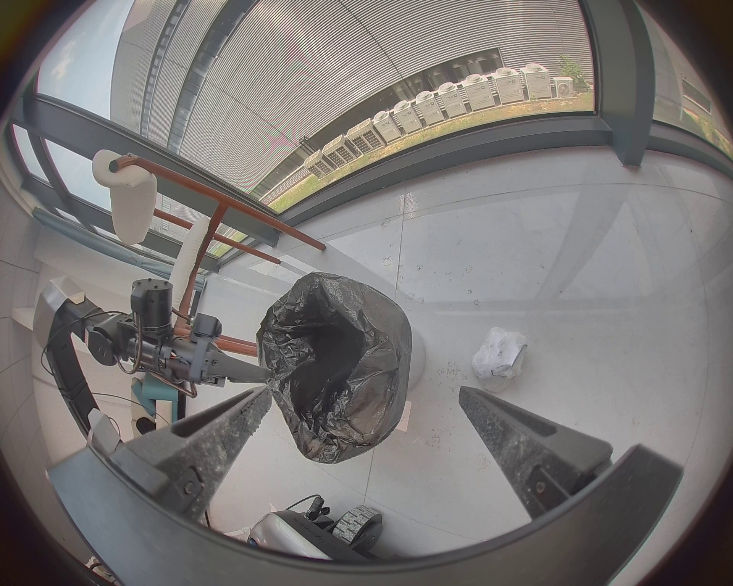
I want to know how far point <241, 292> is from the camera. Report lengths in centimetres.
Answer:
113.2 centimetres
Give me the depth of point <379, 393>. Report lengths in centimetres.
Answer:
19.6 centimetres
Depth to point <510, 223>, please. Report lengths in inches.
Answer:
13.9 inches
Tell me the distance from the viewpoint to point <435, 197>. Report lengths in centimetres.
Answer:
49.0 centimetres
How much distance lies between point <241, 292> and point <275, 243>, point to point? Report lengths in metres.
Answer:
0.417 metres
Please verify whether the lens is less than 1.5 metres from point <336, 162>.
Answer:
yes
